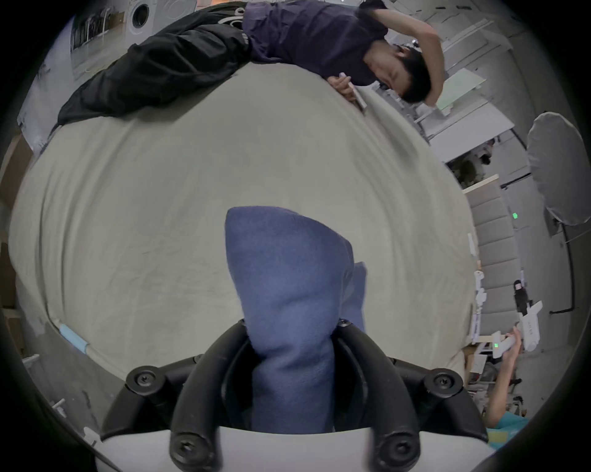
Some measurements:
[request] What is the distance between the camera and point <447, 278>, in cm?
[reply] Approximately 32.3 centimetres
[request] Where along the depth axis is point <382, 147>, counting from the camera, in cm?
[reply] Approximately 33.4 centimetres
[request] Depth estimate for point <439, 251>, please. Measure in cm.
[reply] Approximately 32.8 centimetres
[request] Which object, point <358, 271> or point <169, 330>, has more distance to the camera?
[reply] Point <358, 271>
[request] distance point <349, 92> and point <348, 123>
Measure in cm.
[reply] Approximately 13.7 centimetres
